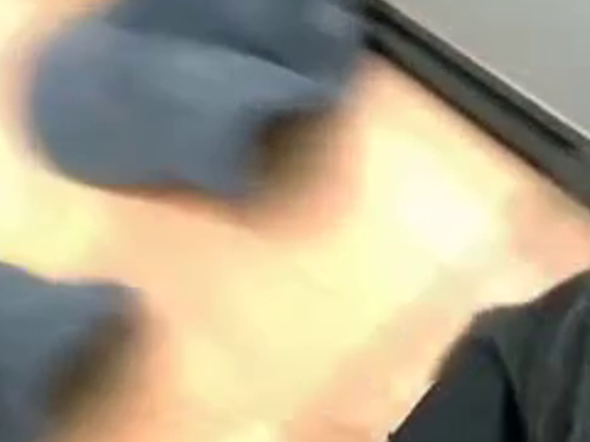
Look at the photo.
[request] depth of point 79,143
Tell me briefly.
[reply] Point 79,143 sits 44.4 cm from the camera.
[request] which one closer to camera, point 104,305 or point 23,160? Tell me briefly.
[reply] Out of point 104,305 and point 23,160, closest to the camera is point 104,305.
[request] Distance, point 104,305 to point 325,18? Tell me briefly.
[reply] Point 104,305 and point 325,18 sit about 18.2 cm from each other.
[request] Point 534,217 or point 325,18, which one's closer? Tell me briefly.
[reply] Between point 325,18 and point 534,217, the one more in the foreground is point 534,217.
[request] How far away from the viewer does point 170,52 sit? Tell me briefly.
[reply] The range from the camera to point 170,52 is 43.1 cm.
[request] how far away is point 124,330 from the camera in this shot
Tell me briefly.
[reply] The depth of point 124,330 is 40.4 cm.
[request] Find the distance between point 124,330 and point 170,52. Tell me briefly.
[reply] The vector from point 124,330 to point 170,52 has a length of 14.4 cm.
